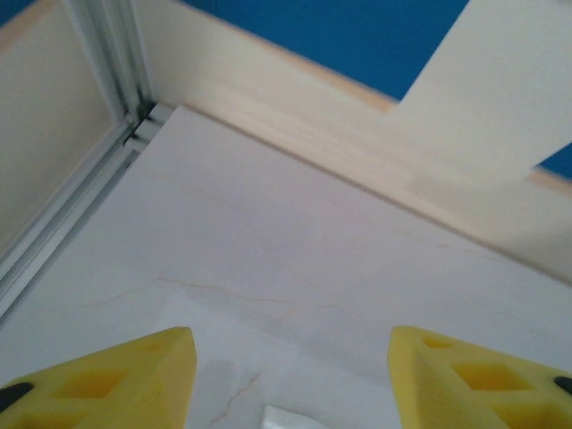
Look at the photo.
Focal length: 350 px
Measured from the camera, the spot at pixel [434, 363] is seventy millimetres away.
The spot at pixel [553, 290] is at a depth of three hundred eighty-one millimetres.
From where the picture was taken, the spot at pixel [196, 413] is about two hundred seventy-nine millimetres away.
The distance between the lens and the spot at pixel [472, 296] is three hundred sixty-two millimetres.
